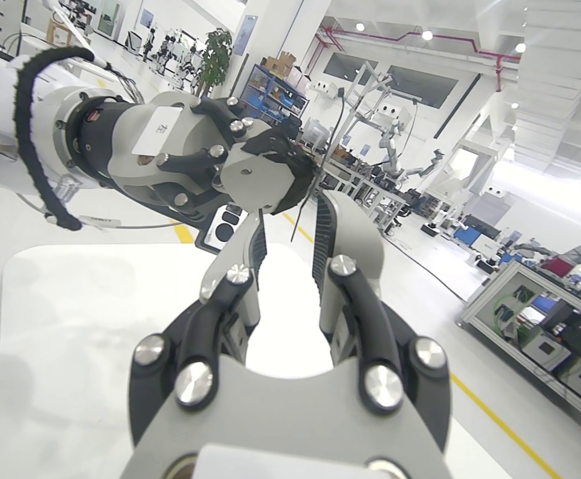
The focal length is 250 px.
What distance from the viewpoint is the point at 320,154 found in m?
4.568

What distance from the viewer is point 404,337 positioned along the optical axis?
75 mm

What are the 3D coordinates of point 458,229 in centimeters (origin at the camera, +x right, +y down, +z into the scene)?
(406.0, -28.0, 599.4)

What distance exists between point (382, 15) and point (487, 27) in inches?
88.93

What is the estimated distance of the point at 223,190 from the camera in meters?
0.138

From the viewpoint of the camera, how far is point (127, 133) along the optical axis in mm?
147

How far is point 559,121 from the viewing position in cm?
404.3

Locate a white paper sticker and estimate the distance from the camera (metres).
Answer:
(156, 130), 0.147 metres

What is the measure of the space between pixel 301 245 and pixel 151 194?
2.467 meters

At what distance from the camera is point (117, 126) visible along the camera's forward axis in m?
0.146

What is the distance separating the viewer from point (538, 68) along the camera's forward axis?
3372 millimetres

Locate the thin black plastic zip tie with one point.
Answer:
(338,121)

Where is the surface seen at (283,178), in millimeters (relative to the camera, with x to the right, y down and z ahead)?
(-4, -34, 132)

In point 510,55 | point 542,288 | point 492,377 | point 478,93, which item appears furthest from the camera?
point 478,93

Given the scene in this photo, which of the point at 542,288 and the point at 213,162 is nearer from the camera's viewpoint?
the point at 213,162

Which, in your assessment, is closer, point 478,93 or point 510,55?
point 510,55

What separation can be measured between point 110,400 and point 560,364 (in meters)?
3.589

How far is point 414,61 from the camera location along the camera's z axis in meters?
5.666
